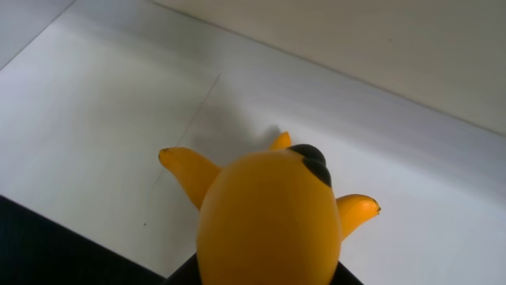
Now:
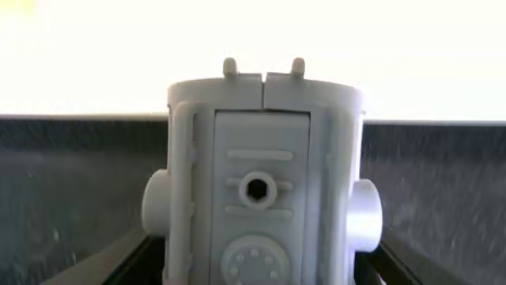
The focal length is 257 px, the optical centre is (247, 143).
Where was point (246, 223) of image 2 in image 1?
moved
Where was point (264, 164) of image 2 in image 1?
moved
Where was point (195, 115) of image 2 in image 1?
moved
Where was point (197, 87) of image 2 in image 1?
moved
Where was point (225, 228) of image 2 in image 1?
moved
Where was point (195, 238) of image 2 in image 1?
moved
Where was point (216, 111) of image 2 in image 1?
moved
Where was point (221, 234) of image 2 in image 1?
moved
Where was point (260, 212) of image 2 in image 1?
moved
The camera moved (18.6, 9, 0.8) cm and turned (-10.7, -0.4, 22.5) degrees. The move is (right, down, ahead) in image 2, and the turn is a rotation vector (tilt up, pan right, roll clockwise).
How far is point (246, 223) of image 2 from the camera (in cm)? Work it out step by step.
Same point in image 1: it moved, so can't triangulate
Depth ~ 5.9 cm
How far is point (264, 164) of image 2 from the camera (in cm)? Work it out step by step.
Same point in image 1: it moved, so can't triangulate
Depth ~ 5.9 cm
